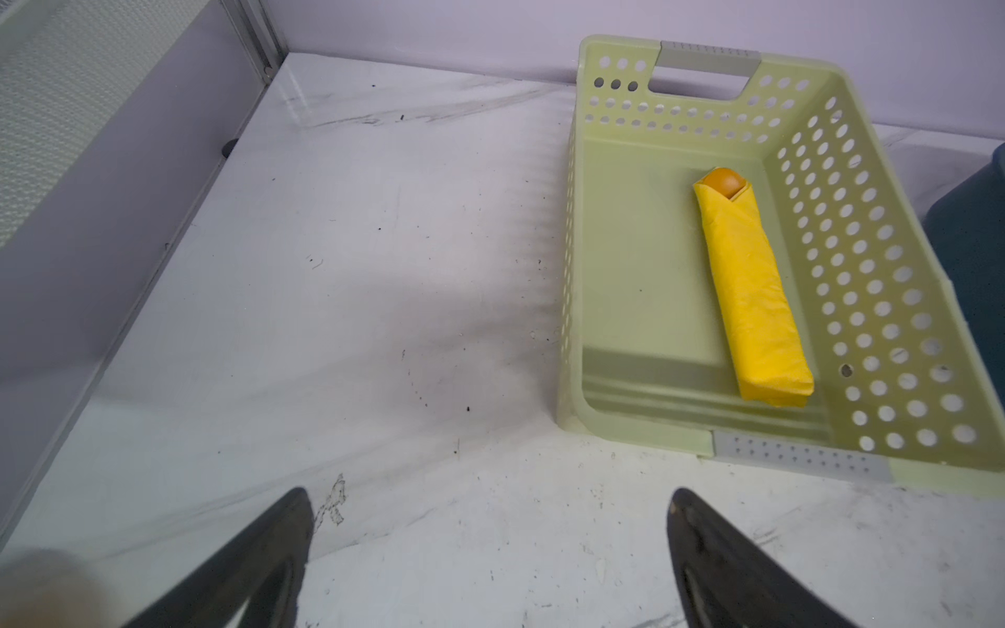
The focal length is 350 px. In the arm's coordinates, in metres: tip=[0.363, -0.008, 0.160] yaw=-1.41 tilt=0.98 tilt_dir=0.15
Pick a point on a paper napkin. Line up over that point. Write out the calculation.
Paper napkin: at (752, 293)
Where the gripper would land: (486, 517)
Offset right in the image ≈ 0.196 m
Offset up in the image ≈ 0.132 m
Image right, in the arm's axes = (cos(yaw), sin(yaw)) = (cos(-1.41), sin(-1.41)) = (0.160, -0.987)
Image up, in the arm's axes = (-sin(yaw), cos(yaw)) = (0.987, 0.160)
Move = offset right * image right + offset up * image up = 0.196 * (0.160, -0.987) + 0.132 * (0.987, 0.160) = (0.162, -0.172) m
Target = tip + move = (0.363, -0.008) + (0.162, -0.172) = (0.525, -0.180) m
Distance to move = sqrt(0.162^2 + (-0.172)^2) = 0.236 m
Already lined up (within 0.02 m)? 0.236 >= 0.02, so no
